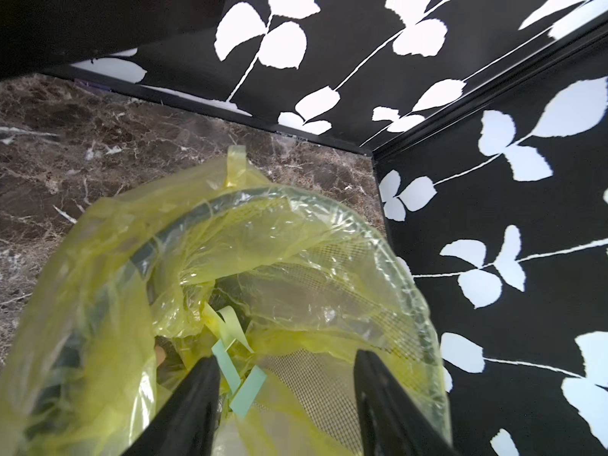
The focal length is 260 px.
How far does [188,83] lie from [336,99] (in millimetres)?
281

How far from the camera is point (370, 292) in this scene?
8.60 inches

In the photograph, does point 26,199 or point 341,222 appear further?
point 26,199

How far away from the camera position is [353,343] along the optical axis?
0.773 ft

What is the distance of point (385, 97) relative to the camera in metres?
0.538

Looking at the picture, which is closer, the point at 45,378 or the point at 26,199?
the point at 45,378

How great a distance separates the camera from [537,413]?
1.734 feet

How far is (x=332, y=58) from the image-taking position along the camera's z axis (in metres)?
0.424

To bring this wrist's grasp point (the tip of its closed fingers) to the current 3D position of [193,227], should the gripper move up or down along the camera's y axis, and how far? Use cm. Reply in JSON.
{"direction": "up", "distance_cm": 4.9}

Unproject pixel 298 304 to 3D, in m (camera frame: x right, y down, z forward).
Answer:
(-0.007, 0.073, 0.267)

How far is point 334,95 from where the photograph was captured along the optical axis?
508 millimetres

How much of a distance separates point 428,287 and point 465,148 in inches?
12.50

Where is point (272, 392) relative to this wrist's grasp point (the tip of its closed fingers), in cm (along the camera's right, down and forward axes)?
(-3.0, 13.2, 20.6)

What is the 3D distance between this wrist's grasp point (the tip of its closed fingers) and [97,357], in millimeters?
67

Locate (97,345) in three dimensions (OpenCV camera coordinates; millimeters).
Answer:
(-74, 40, 87)

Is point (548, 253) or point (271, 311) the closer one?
point (271, 311)

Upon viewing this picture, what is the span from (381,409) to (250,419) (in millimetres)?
266

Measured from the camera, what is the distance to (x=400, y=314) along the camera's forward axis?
0.209 m

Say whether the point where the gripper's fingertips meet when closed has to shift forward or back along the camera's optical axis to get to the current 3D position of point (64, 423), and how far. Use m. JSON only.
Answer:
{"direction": "back", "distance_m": 0.020}

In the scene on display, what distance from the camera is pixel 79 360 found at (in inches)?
3.19

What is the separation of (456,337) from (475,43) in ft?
1.830

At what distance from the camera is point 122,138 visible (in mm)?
344

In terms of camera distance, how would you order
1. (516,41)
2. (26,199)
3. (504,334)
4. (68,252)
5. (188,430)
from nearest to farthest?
(188,430), (68,252), (26,199), (516,41), (504,334)

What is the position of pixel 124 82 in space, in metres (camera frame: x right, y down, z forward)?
(-0.279, -0.211, 0.367)

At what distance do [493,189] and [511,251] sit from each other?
0.123 meters

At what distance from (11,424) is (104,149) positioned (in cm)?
35.8

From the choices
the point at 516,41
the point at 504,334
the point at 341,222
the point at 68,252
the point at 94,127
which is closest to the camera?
the point at 68,252
